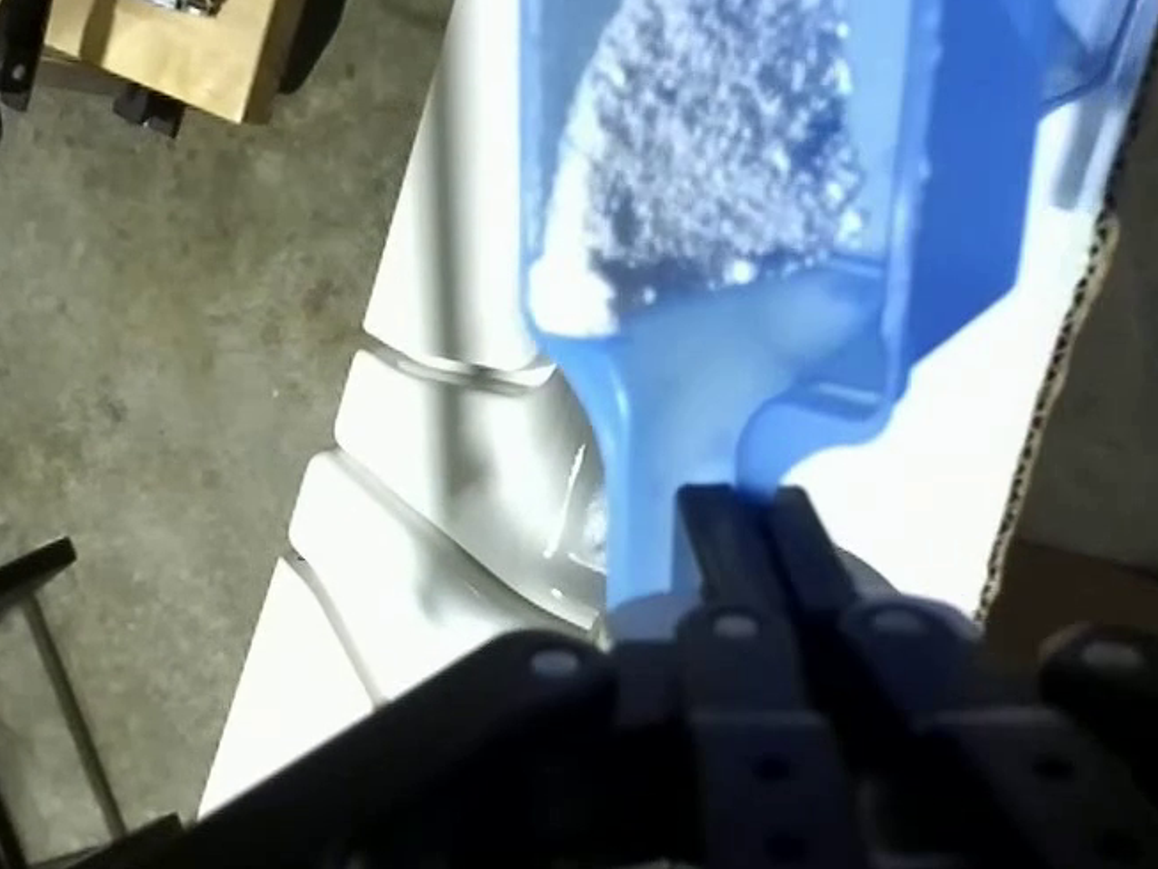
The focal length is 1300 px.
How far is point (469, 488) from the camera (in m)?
0.589
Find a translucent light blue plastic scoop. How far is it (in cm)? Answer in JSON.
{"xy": [802, 62], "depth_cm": 16.7}
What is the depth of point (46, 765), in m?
1.898
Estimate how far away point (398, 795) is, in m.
0.101
